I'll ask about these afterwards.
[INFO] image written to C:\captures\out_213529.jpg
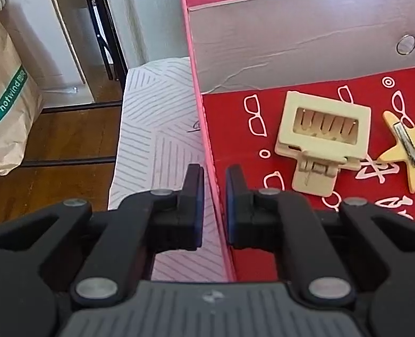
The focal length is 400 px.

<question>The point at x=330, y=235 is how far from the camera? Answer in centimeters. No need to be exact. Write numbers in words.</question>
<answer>nine centimetres</answer>
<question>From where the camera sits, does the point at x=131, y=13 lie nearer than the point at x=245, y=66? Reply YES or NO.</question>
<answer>NO</answer>
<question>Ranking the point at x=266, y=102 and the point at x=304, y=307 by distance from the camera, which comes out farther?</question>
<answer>the point at x=266, y=102</answer>
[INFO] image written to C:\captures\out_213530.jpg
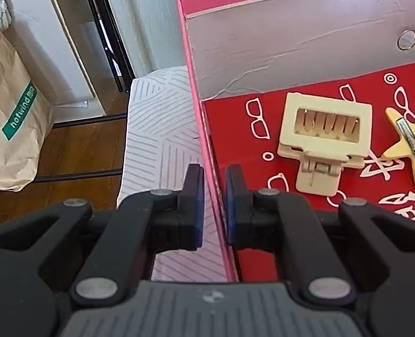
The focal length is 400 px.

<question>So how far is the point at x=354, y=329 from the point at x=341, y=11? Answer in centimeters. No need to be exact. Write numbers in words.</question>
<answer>twenty-four centimetres</answer>
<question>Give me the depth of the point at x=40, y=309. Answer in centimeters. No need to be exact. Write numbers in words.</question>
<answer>six centimetres</answer>
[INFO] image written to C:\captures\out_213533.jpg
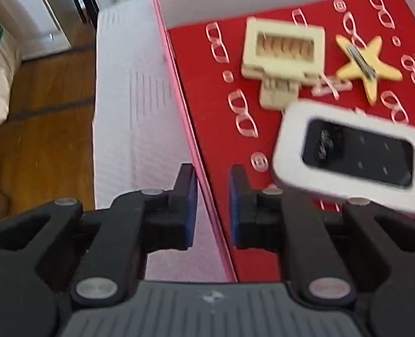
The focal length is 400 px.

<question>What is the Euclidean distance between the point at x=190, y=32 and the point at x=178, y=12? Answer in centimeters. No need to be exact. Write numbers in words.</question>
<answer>two centimetres</answer>
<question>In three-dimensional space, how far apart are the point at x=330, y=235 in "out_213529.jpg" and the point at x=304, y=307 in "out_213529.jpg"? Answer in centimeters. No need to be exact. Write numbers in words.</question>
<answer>three centimetres</answer>
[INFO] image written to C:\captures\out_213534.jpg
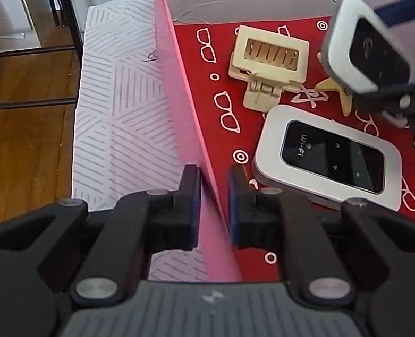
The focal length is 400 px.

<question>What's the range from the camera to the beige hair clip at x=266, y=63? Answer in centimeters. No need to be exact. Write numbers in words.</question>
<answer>twenty-six centimetres</answer>
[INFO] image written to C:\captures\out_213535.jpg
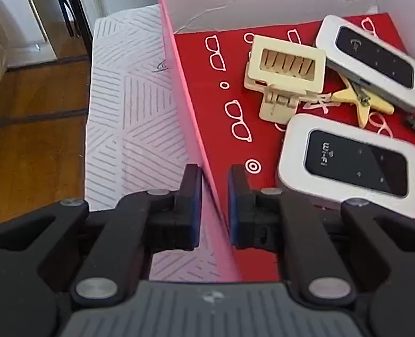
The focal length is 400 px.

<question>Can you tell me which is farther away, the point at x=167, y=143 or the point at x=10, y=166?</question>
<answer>the point at x=10, y=166</answer>
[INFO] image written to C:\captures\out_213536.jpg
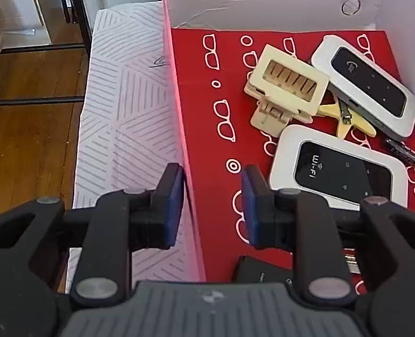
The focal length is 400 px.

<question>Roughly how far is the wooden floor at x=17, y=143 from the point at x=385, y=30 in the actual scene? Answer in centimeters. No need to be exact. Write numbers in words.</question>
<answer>one hundred two centimetres</answer>
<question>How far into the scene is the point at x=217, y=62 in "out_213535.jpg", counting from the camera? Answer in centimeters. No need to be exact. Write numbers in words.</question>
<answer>twenty-eight centimetres</answer>
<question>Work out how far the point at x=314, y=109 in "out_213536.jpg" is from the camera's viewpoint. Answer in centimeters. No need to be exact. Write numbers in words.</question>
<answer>twenty-six centimetres</answer>
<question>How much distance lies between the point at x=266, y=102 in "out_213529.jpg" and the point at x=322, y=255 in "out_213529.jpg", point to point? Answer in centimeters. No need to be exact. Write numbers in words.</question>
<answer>twenty centimetres</answer>
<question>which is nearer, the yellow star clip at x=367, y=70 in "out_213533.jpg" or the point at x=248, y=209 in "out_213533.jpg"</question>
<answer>the point at x=248, y=209 in "out_213533.jpg"</answer>
